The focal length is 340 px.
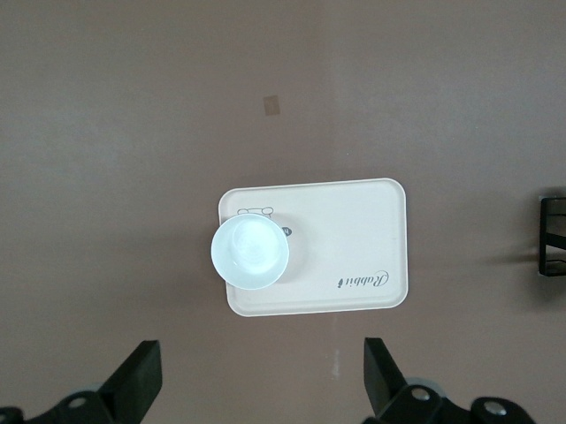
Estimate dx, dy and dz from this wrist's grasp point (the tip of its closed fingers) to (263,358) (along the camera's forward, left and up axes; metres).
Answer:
(0.440, 0.028, -0.190)

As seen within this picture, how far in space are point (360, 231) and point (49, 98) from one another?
0.555 metres

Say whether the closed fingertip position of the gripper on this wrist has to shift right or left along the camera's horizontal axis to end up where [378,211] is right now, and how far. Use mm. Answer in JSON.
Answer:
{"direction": "right", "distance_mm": 164}

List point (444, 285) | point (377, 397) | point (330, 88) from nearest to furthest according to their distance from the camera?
point (377, 397), point (330, 88), point (444, 285)

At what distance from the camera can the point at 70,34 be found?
54.3 cm

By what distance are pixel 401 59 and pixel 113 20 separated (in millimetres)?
460

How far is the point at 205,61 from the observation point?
54.2 cm

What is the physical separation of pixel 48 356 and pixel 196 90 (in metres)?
0.543

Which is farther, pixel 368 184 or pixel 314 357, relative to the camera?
pixel 314 357

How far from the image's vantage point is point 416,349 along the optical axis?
0.595 metres

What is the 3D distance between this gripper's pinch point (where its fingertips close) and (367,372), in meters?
0.050

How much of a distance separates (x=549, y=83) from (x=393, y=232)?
33.4 cm

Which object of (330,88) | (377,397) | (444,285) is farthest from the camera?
(444,285)

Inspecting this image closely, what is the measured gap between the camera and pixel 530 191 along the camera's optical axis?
1.823ft

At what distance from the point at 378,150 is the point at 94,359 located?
2.032 ft

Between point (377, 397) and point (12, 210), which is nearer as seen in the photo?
point (377, 397)

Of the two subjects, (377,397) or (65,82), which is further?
(65,82)

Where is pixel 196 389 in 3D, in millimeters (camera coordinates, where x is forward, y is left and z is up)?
(614, 161, -313)

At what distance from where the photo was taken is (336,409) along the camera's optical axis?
612 mm

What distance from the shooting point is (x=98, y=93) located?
0.553 meters

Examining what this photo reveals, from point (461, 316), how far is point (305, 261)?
28.5 centimetres

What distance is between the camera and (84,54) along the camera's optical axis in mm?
546

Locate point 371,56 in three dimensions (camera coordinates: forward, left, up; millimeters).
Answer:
(535, -135, 251)

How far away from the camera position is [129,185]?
571mm

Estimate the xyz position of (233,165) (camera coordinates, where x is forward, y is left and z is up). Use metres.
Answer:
(0.563, 0.085, 0.082)

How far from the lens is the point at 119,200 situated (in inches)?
22.63

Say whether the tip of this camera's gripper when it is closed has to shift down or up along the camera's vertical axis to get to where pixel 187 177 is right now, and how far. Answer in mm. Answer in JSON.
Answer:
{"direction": "up", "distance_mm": 126}
